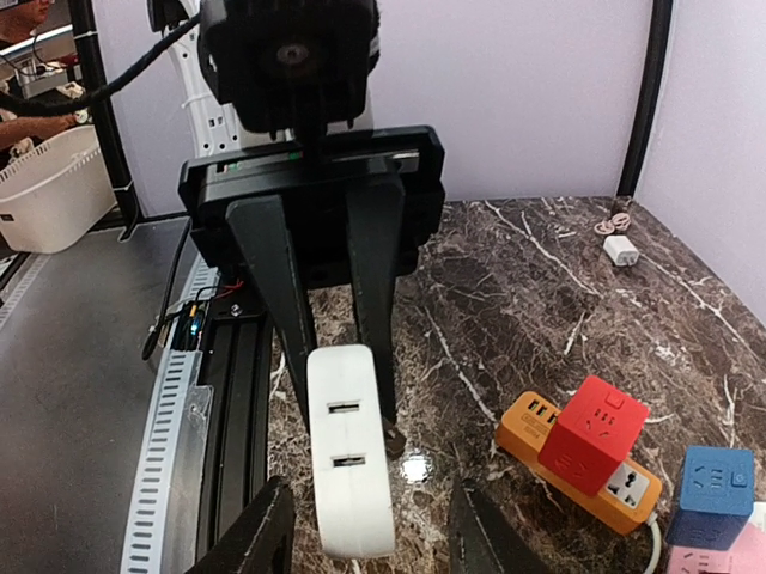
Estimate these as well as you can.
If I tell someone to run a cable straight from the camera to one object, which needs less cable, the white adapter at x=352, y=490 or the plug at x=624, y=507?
the white adapter

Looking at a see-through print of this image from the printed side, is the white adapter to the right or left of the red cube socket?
left

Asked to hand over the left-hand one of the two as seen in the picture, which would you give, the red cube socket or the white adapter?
the white adapter

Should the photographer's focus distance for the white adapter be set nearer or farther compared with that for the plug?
nearer

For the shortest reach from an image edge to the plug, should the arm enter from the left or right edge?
right

